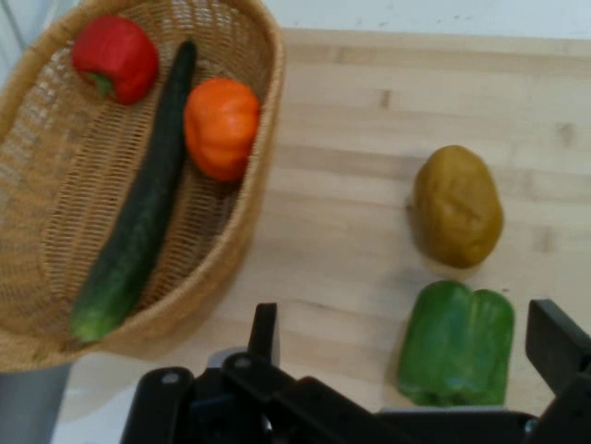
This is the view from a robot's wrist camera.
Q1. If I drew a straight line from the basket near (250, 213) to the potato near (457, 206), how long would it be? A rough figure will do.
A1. 15 centimeters

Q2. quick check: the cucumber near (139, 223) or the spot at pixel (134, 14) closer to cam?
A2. the cucumber near (139, 223)

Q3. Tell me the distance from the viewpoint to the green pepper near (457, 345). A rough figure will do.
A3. 35 centimeters

